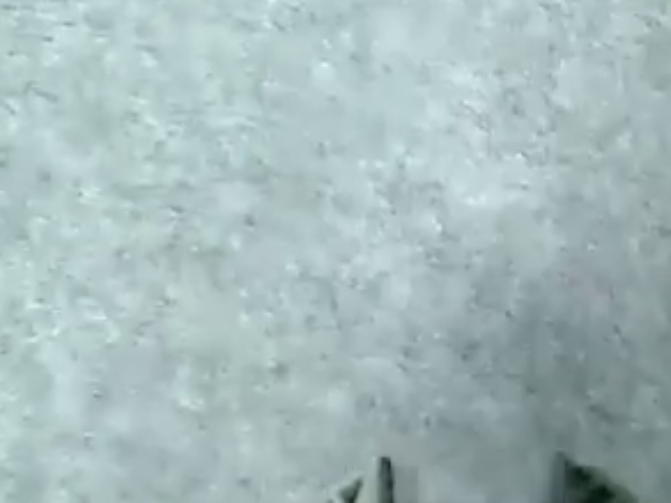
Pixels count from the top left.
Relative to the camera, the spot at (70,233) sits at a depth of 19.5 cm.
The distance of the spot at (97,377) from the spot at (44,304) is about 1.6 cm.
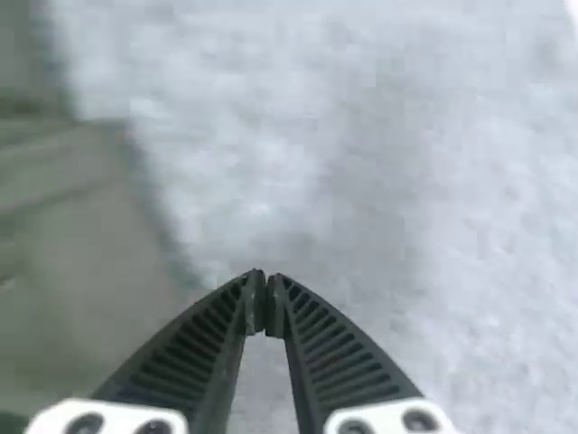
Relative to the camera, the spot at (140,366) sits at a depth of 8.7 cm.
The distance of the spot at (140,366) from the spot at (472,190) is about 18.7 cm.
